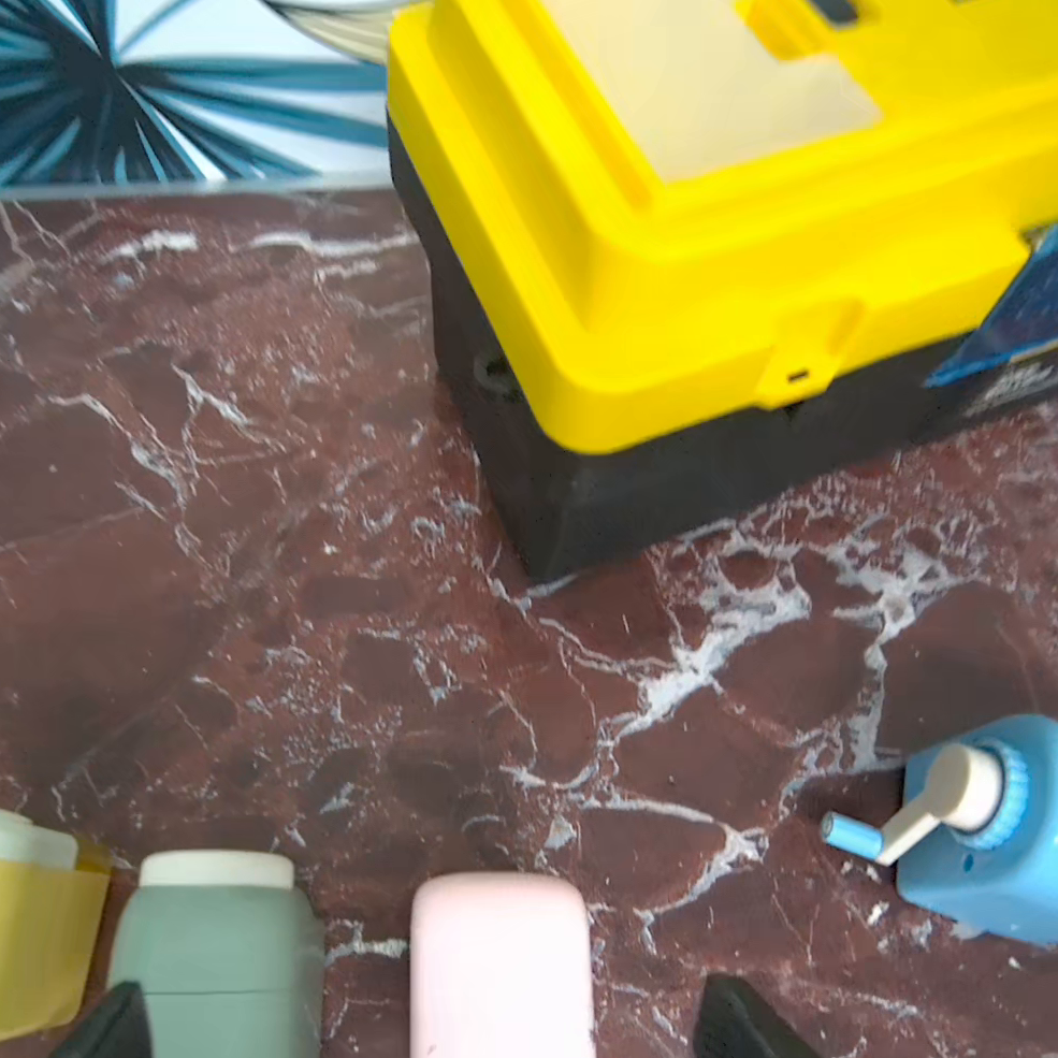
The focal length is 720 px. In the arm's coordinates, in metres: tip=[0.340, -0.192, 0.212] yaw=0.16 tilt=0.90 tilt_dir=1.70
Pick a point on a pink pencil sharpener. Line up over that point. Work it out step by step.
Pink pencil sharpener: pixel (502, 930)
Going straight down, the gripper lands at: (411, 978)
Error right in the picture ≈ 0.026 m
Error up in the picture ≈ 0.012 m
Picture right, in the arm's axes = (cos(yaw), sin(yaw)) = (cos(0.16), sin(0.16)) = (0.987, 0.159)
Picture up, in the arm's axes = (-sin(yaw), cos(yaw)) = (-0.159, 0.987)
Move = error right × picture right + error up × picture up = 0.026 × (0.987, 0.159) + 0.012 × (-0.159, 0.987) = (0.024, 0.016) m
New position = tip + move = (0.340, -0.192) + (0.024, 0.016) = (0.364, -0.176) m
Length of the move = √(0.024² + 0.016²) = 0.029 m
Lined up before the move (within 0.02 m)? 0.029 ≥ 0.02, so no
